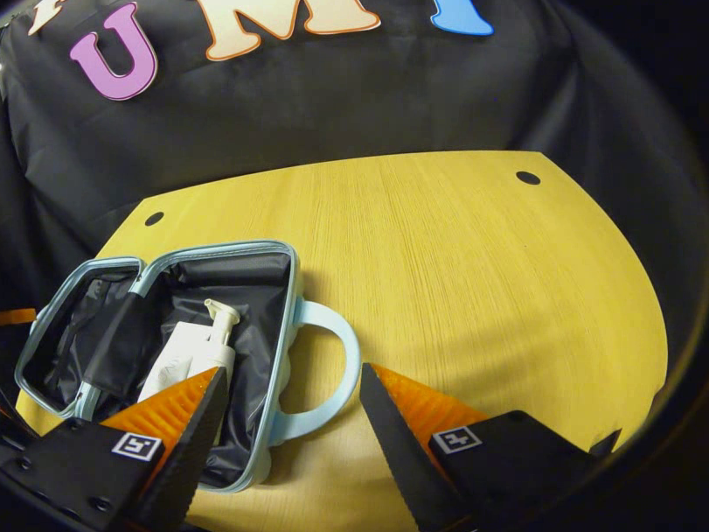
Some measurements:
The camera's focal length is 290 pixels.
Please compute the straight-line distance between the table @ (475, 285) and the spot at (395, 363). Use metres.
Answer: 0.152
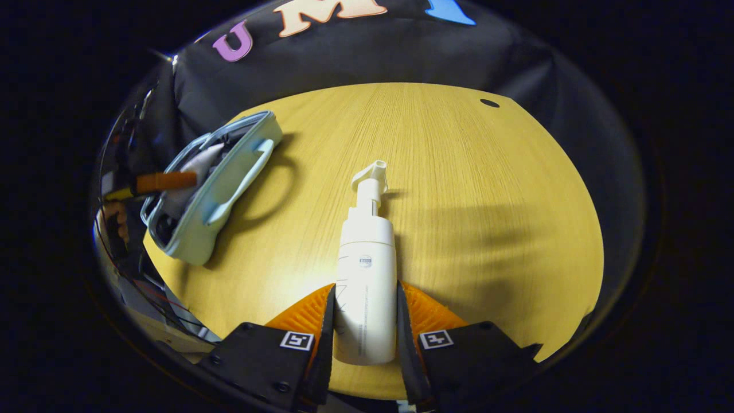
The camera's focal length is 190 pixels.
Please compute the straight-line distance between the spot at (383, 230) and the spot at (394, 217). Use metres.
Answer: 0.054
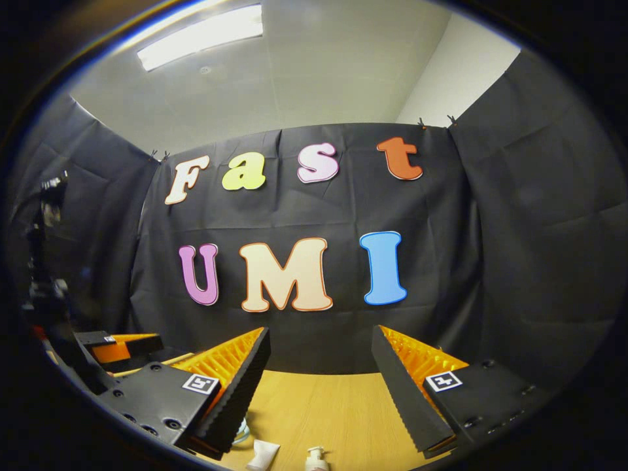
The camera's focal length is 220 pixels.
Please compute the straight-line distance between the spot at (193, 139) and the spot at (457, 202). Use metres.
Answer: 3.250
